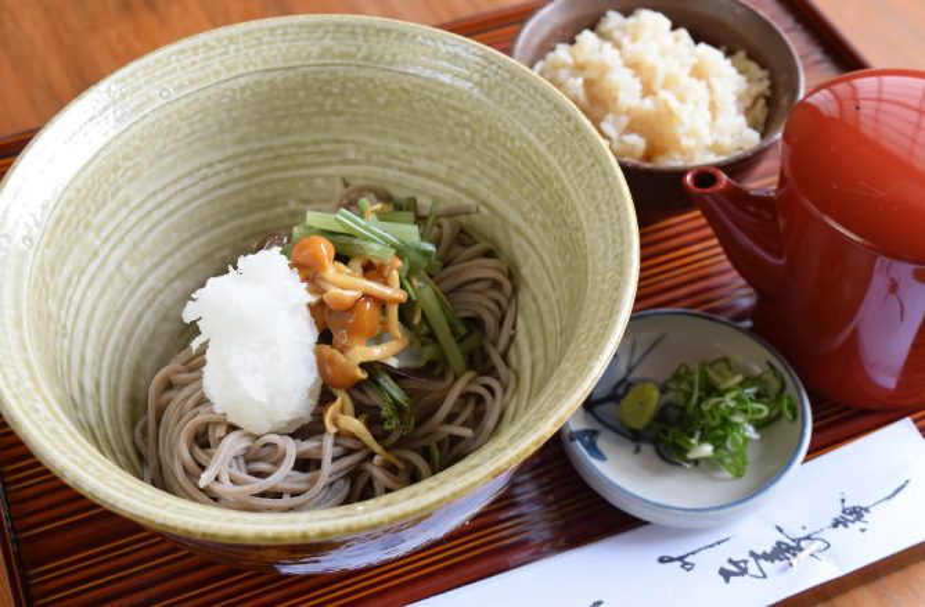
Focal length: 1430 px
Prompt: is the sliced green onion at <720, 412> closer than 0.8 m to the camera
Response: yep

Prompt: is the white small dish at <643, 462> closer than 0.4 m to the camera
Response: nope

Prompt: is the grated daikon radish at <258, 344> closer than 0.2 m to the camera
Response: nope

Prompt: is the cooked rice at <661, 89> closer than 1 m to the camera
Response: yep

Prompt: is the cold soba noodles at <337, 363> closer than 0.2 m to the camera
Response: nope

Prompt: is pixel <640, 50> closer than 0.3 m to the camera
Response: nope

